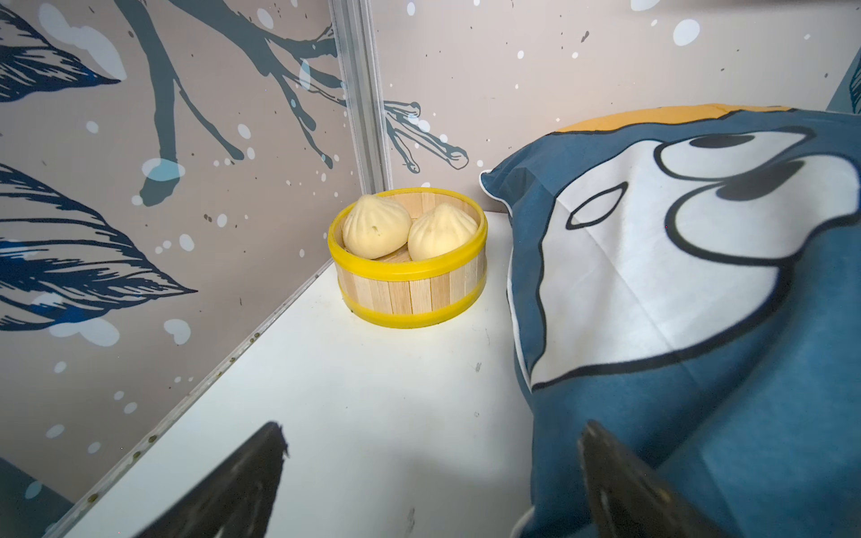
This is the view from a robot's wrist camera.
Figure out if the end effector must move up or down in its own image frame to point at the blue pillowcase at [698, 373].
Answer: up
